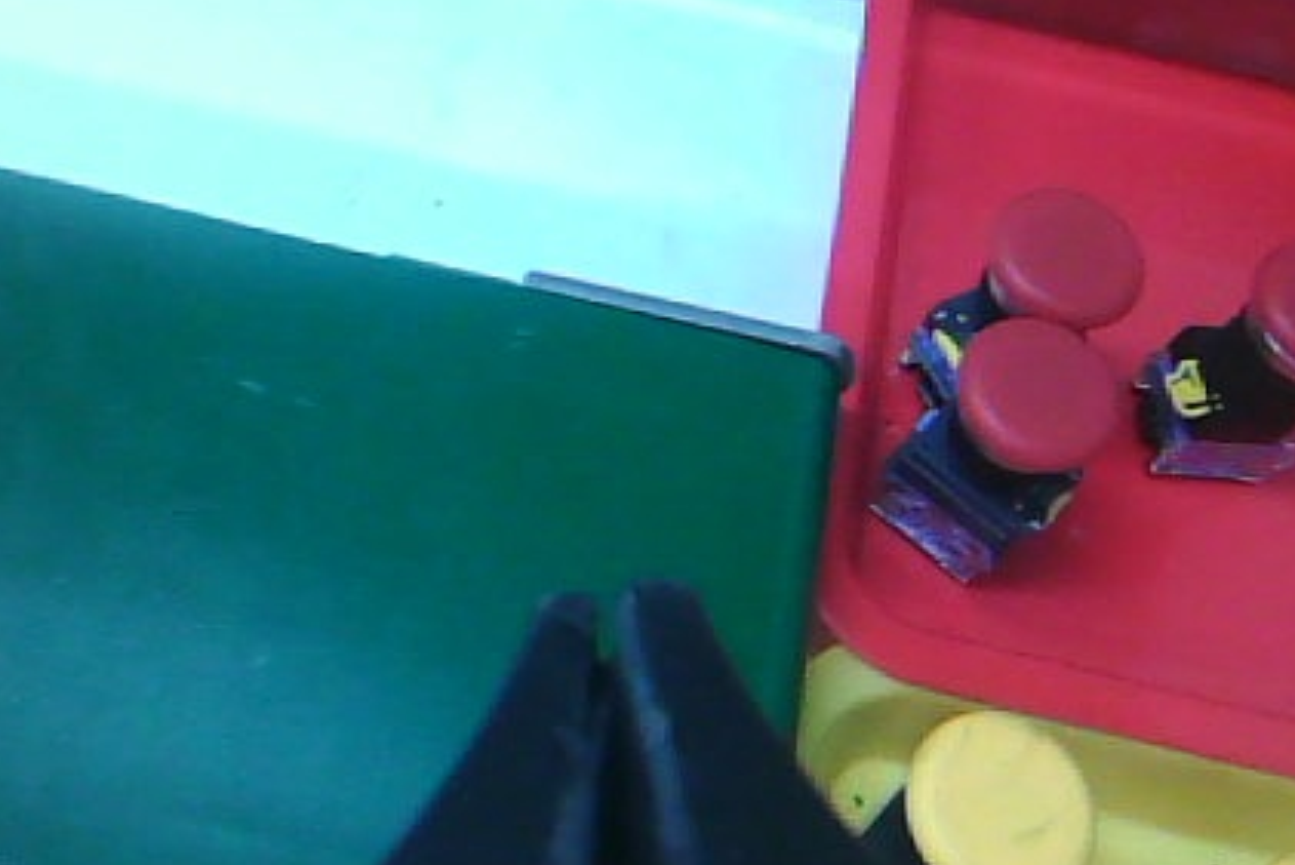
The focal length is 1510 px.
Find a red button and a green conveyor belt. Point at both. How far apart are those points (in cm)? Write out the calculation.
Red button: pixel (1035, 386), depth ~ 34.3 cm
Green conveyor belt: pixel (93, 540), depth ~ 31.2 cm
Offset in the image plane ~ 20.4 cm
Depth offset = 34.3 - 31.2 = 3.1 cm
Total distance = sqrt(offset in the image plane**2 + depth offset**2) = sqrt(20.4**2 + 3.1**2) = 20.6 cm
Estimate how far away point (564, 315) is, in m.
0.349
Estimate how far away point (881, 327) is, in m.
0.423
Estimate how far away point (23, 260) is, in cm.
33.9
